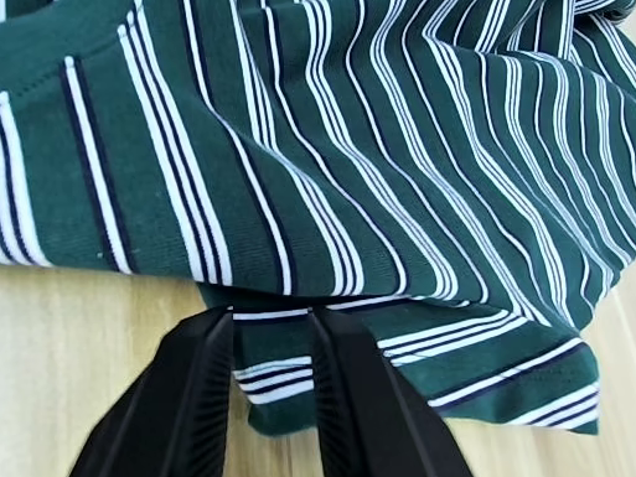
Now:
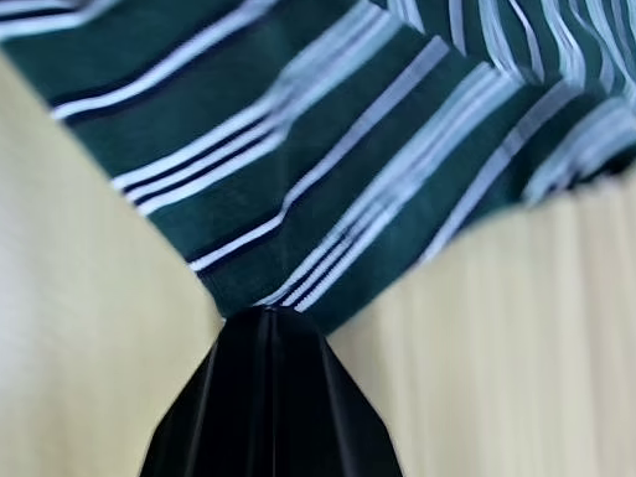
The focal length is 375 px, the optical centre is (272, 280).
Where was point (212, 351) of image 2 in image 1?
on the gripper
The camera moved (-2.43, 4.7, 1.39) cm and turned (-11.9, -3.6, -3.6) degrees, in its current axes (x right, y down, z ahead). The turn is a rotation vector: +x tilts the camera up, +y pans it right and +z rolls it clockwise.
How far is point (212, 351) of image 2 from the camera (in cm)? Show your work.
Same point in image 1: it moves with the camera, so can't triangulate
Depth by eye ~ 7.5 cm
